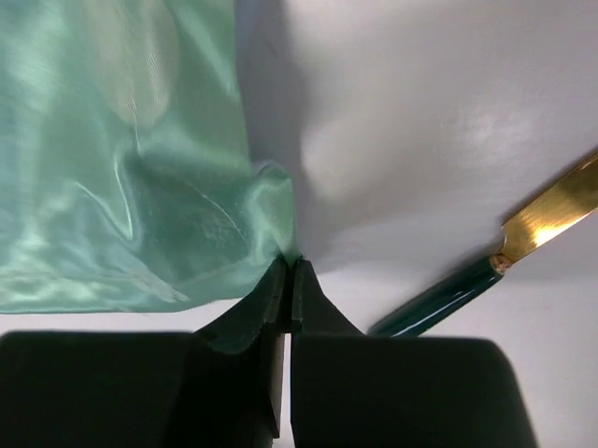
Ranking the spot at x=179, y=17 and the cloth at x=122, y=168 by distance from the camera, which comes out farther?
the cloth at x=122, y=168
the camera and the spot at x=265, y=249 less than 9cm apart? True or false?
False
Not the pixel distance, the real one: how far is the spot at x=265, y=249 from the cloth at x=122, y=168? I need it in centimetres.
They're about 6.6cm apart.
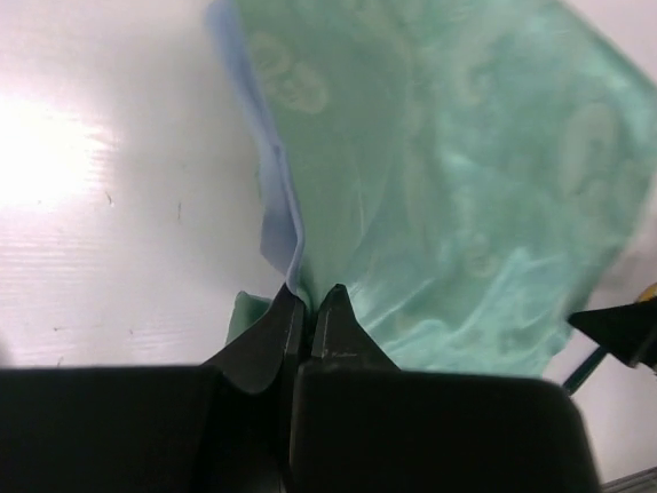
Ranking the pinched cloth at x=458, y=168 and the spot at x=444, y=439 by distance from the camera, which comes out farther?
the pinched cloth at x=458, y=168
the camera and the spot at x=46, y=280 less than 49cm apart? True or false?
True
Not the pixel distance, the real one: how far is the spot at x=461, y=403 from the pinched cloth at x=458, y=168? I need it in centimetres.
They're about 36.9cm apart.
